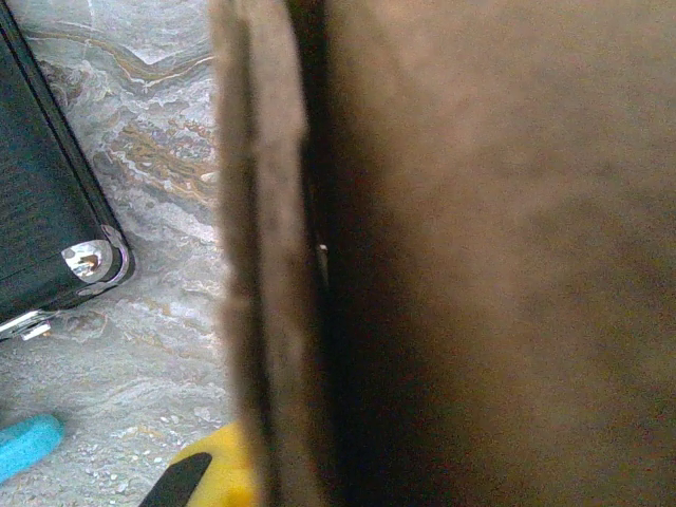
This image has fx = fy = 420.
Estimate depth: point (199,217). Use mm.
around 255 millimeters
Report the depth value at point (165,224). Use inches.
around 9.9 inches
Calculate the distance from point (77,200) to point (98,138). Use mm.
around 80 millimeters
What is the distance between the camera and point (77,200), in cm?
around 19.1 centimeters
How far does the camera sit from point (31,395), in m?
around 0.230 meters
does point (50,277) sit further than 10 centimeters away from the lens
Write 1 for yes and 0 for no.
1
